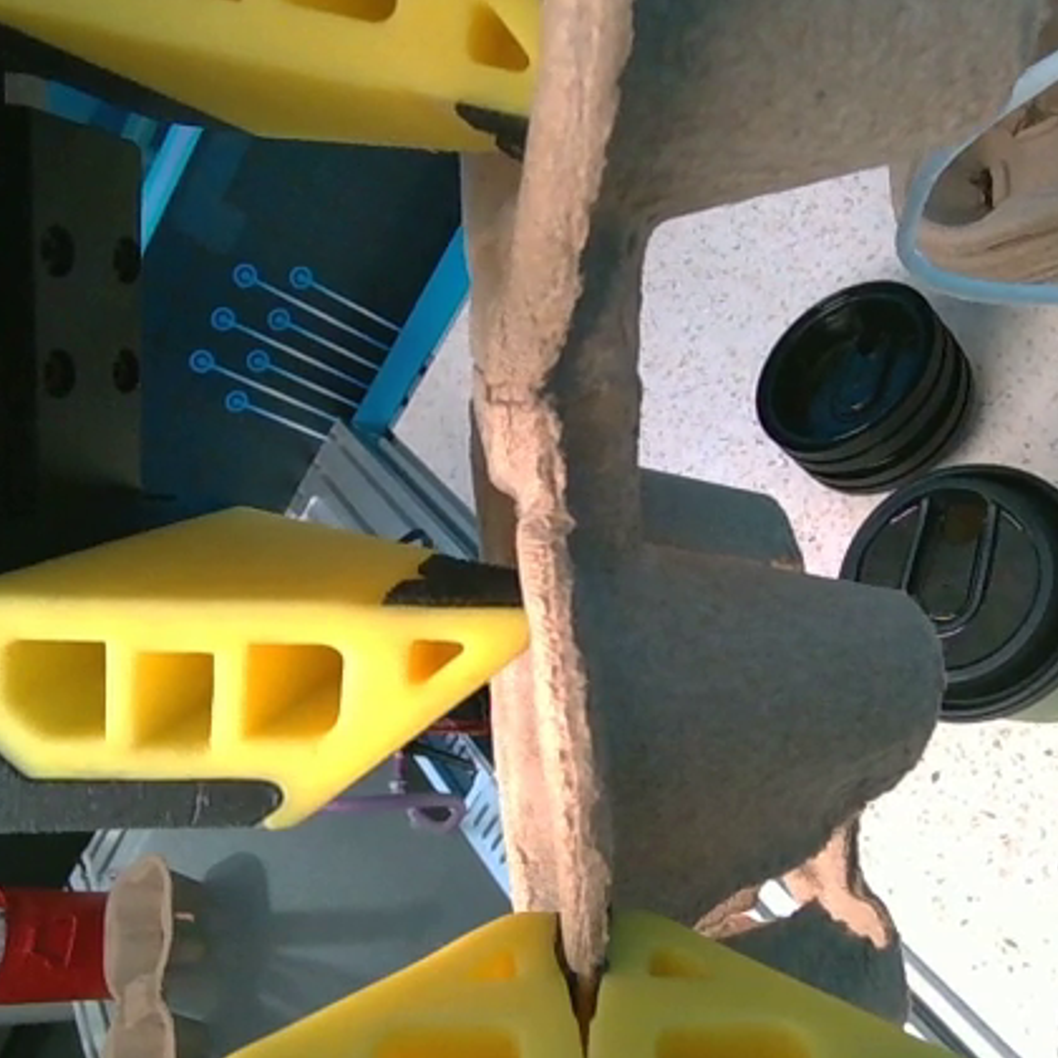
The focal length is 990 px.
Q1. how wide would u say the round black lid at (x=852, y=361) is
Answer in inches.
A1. 3.4

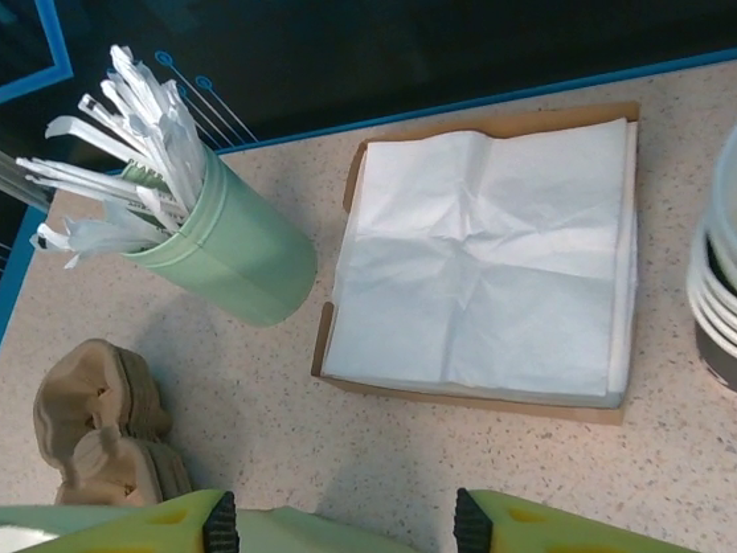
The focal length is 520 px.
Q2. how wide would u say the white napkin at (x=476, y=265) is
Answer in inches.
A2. 7.9

